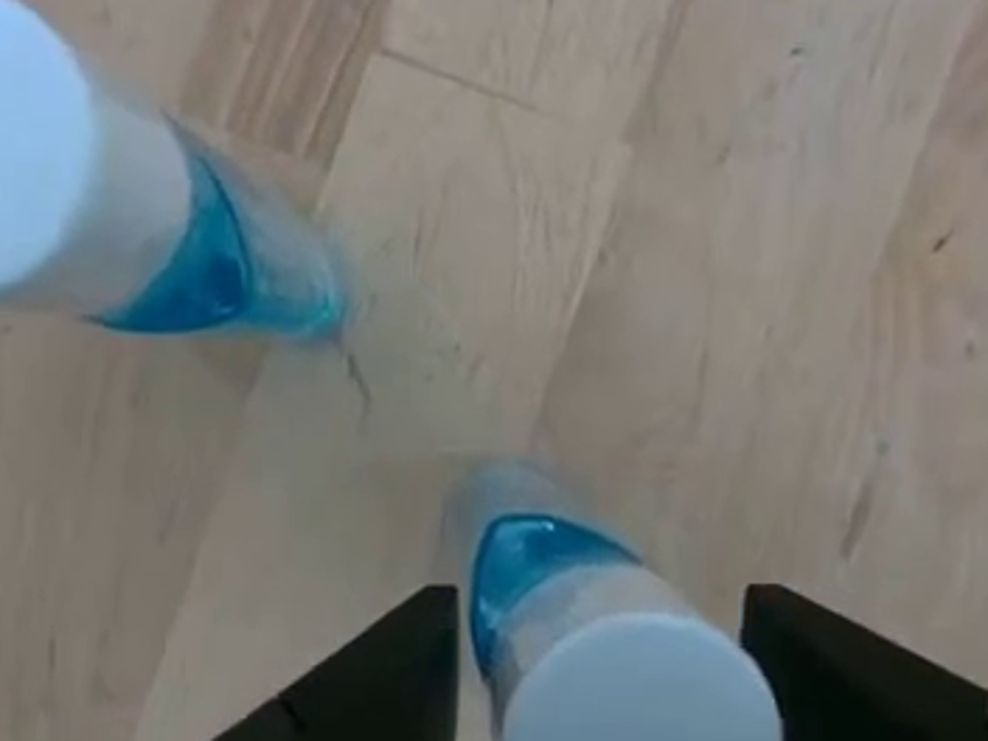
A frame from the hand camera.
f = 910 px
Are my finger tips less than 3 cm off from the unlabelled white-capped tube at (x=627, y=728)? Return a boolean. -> false
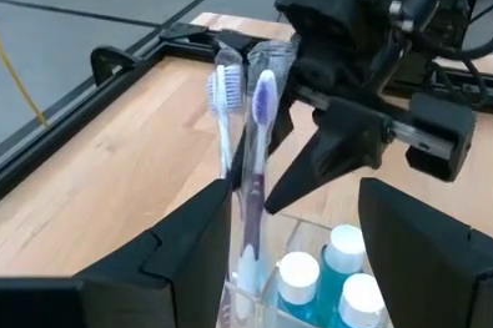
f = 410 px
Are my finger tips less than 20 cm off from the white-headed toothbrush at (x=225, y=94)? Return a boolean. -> true
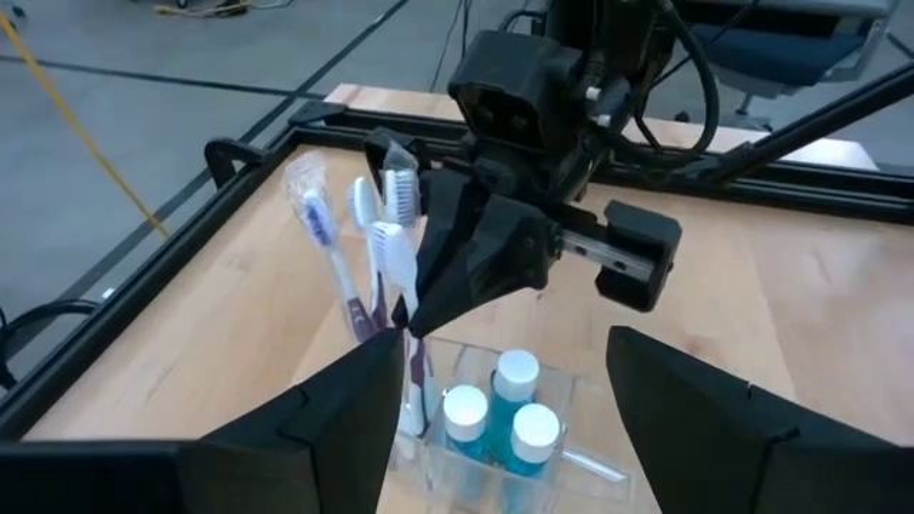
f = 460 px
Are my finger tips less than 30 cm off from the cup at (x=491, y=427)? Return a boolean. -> true
